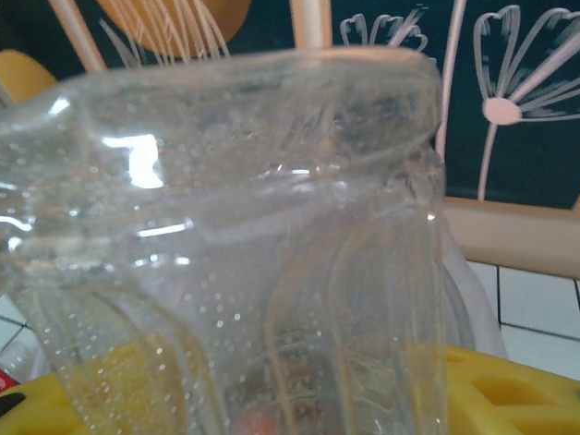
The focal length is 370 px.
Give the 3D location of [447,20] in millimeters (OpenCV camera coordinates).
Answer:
(158, -198, 365)

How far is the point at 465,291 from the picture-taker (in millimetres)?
215

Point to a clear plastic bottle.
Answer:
(254,255)

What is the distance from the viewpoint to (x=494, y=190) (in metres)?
0.48

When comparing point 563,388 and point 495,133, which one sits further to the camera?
point 495,133

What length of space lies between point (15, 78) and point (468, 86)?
2.354 feet

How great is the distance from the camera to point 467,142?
447mm

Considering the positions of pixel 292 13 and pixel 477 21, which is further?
pixel 292 13

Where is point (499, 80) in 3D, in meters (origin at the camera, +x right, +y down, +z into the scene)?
(0.224, -0.146, 0.388)

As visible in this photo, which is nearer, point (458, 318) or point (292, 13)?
point (458, 318)

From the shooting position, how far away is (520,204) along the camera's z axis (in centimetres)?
48.2

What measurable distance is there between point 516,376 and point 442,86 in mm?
407

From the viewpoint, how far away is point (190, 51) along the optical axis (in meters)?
0.48

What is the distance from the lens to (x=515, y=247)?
52.9 cm

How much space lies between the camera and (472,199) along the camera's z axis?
0.50 metres

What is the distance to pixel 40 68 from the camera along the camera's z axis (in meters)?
0.59

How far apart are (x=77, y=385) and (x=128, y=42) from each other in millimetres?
548

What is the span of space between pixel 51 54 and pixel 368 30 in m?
0.49
